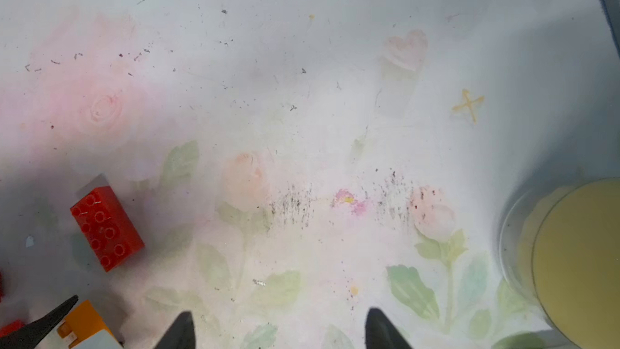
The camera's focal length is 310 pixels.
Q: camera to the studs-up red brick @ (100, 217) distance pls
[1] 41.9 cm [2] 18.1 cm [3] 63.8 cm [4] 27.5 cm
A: [4] 27.5 cm
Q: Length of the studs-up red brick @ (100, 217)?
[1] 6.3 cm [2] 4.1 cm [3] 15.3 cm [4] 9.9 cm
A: [1] 6.3 cm
